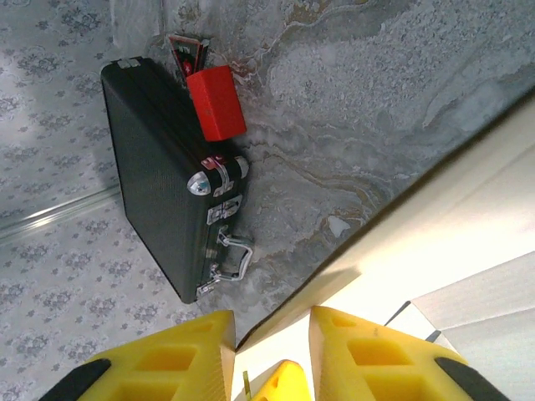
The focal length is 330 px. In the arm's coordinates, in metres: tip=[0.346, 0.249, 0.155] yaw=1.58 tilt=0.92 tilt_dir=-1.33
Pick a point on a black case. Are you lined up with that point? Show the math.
Black case: pixel (159, 209)
Spot straight below the gripper: (485, 167)
Offset right in the picture: about -0.288 m
Offset up in the picture: about -0.154 m
Picture right, in the arm's axes = (cos(yaw), sin(yaw)) = (cos(1.58), sin(1.58)) = (-0.009, 1.000)
Picture up, in the arm's axes = (-sin(yaw), cos(yaw)) = (-1.000, -0.009)
Move = offset right * picture right + offset up * picture up = -0.288 * (-0.009, 1.000) + (-0.154) * (-1.000, -0.009) = (0.157, -0.287) m
New position = tip + move = (0.346, 0.249) + (0.157, -0.287) = (0.503, -0.038) m
Distance to move = sqrt(0.157^2 + (-0.287)^2) = 0.327 m
Lined up (within 0.02 m)? 0.327 >= 0.02, so no
